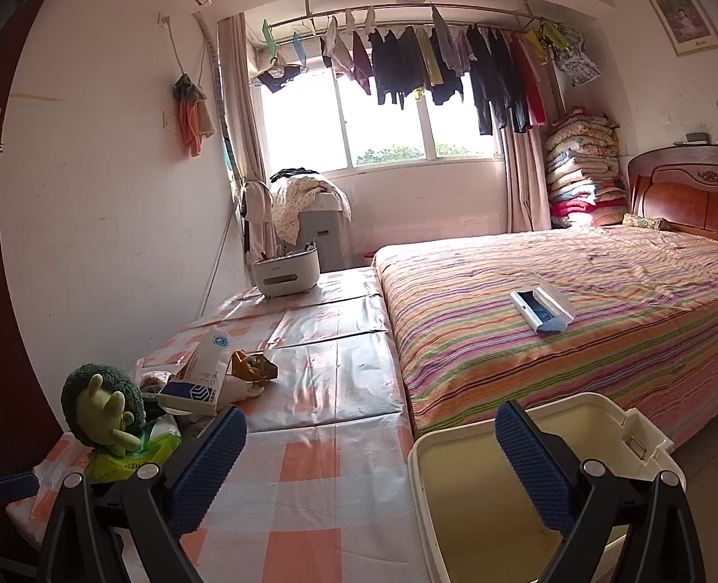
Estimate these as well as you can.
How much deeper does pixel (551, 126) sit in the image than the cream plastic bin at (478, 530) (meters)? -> 2.05
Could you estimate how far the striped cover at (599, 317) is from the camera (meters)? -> 0.40
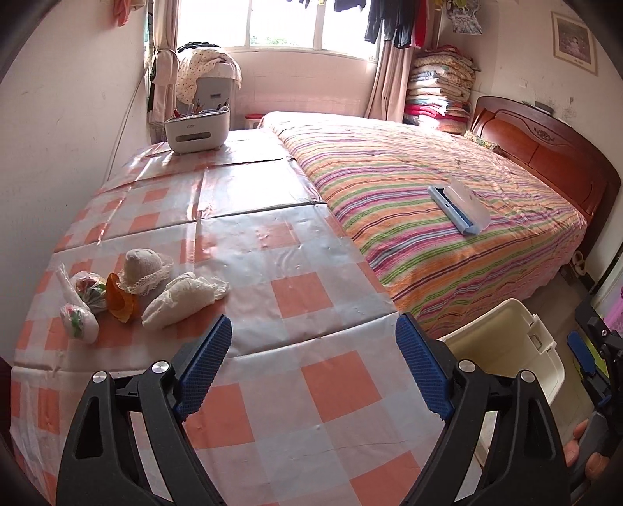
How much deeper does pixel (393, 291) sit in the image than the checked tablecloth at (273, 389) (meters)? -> 0.14
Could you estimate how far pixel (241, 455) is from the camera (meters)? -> 0.13
